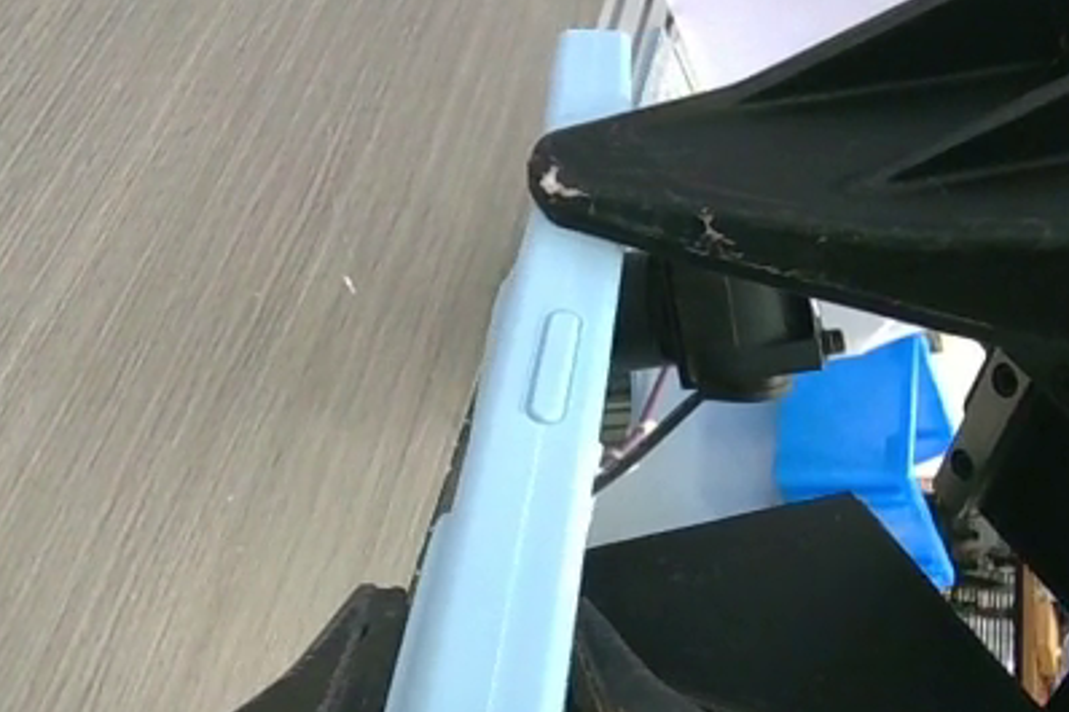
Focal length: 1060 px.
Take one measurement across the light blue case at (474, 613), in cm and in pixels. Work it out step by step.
Actual size ≈ 1.2 cm
Endpoints: (415, 604), (571, 630)
Size in the image = √((571 - 415)² + (630 - 604)²) = 158 px
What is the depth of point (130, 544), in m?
0.331
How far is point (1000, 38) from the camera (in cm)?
13.3
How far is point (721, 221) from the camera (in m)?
0.114
